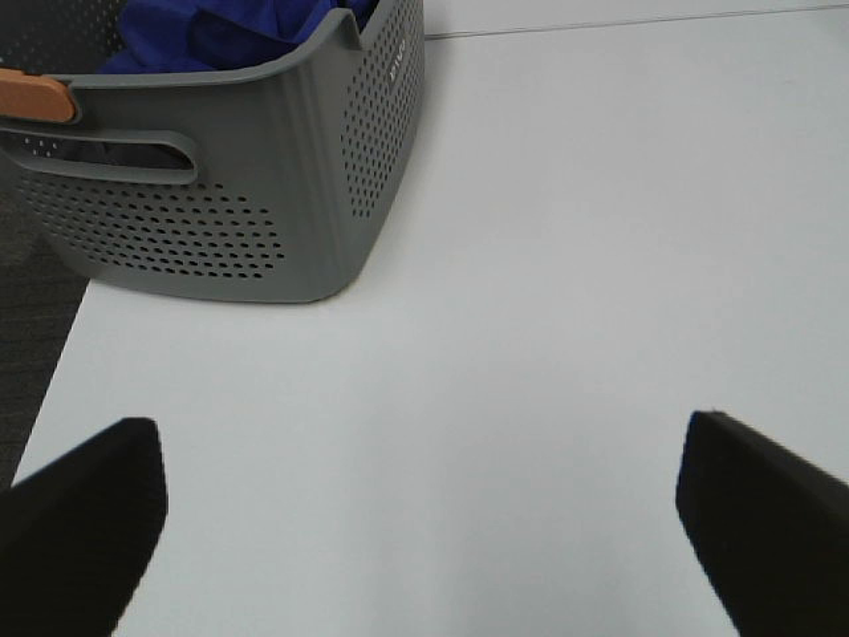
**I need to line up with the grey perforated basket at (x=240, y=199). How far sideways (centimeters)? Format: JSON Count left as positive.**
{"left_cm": 10.1}

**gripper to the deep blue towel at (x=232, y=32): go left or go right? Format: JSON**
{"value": "left"}

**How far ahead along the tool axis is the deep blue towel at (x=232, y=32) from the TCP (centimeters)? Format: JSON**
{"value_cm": 42.2}

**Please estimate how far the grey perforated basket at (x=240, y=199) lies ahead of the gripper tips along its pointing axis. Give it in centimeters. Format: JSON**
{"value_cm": 27.4}

